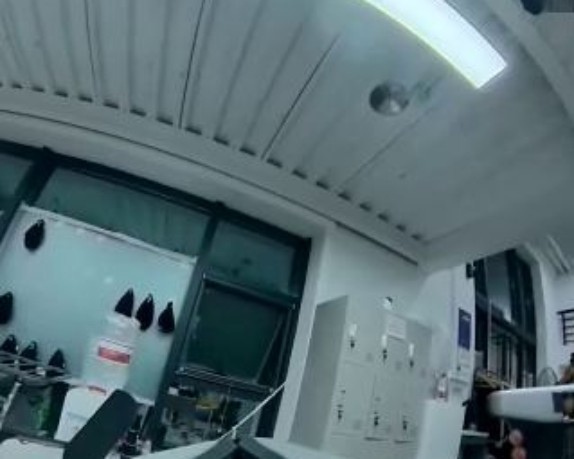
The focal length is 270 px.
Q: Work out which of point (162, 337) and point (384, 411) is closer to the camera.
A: point (384, 411)
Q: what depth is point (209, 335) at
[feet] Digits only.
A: 6.9
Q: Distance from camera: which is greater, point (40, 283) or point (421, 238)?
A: point (421, 238)
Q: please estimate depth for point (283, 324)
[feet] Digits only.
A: 7.6
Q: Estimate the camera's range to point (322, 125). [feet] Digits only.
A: 6.8
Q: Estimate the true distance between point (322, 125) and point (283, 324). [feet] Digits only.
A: 5.4
